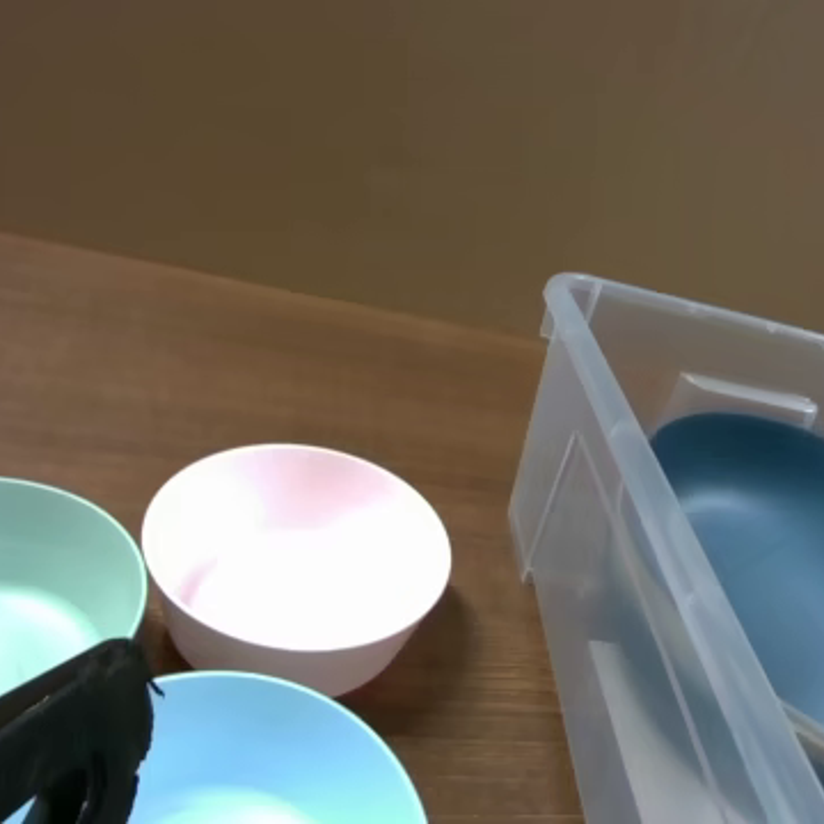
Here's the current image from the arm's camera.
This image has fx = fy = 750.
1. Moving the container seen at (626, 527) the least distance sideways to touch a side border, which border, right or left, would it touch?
Right.
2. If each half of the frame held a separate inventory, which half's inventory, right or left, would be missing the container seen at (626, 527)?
Left.
